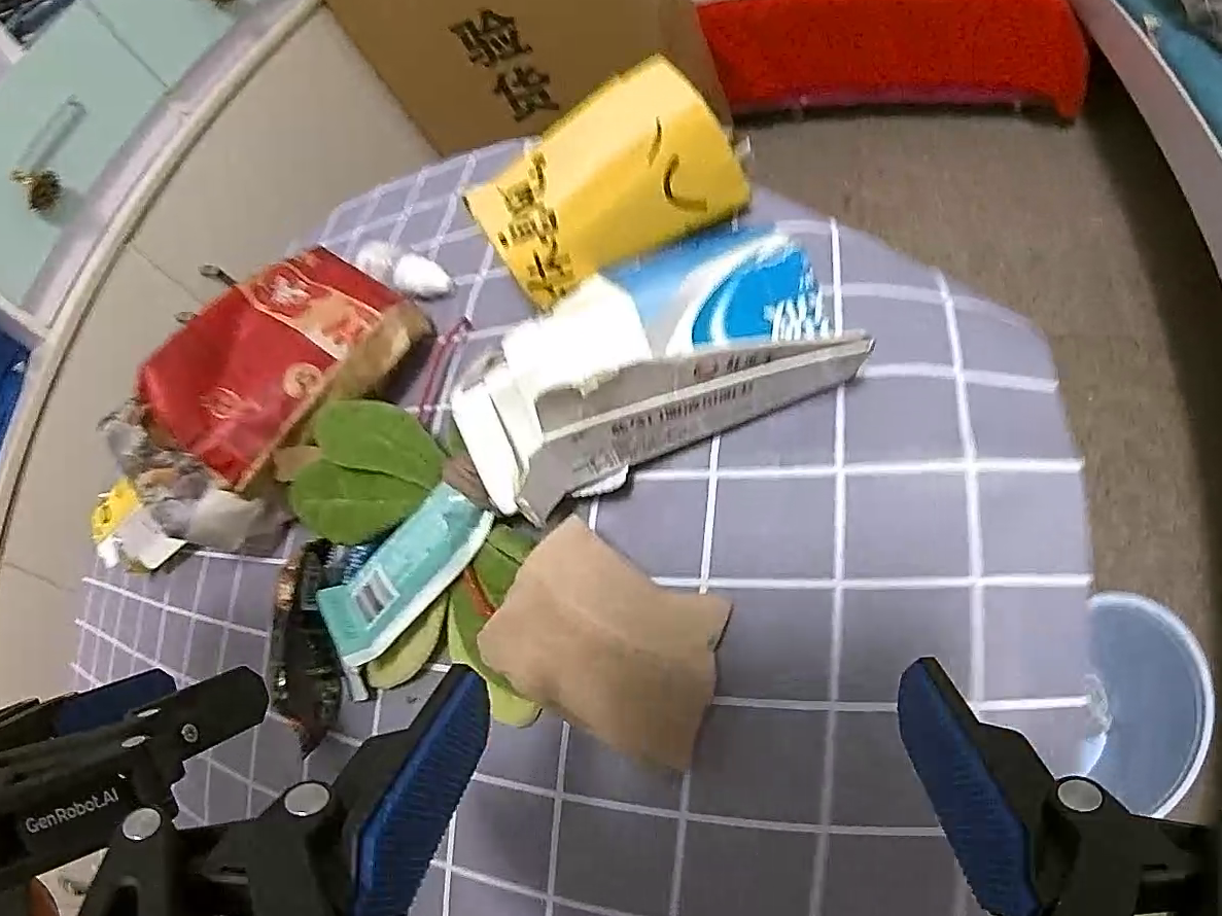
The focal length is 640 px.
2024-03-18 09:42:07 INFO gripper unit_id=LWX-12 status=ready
How wide is the object located at 615,661 from the gripper's point of view in centimeters?
My estimate is 6.2 centimeters.
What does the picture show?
A gripper's view of a table with a grid-patterned cover, holding a pile of litter such as wrappers, paper packaging and green leaves.
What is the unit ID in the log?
The unit ID is LWX-12.
Let me know the depth of the object located at 615,661. [centimeters]
About 16.0 centimeters from the camera.
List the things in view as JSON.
["gripper jaws", "table with grid-patterned cover", "yellow paper cup", "blue and white packaging", "white carton", "red packet", "green leaves", "teal packet", "brown paper piece", "cardboard box", "red cloth", "bin"]
Where along the depth axis is the bin located at 1145,702, counting from the camera in centimeters?
It's roughly 58.4 centimeters from the lens.
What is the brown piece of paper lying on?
The grid-patterned table cover
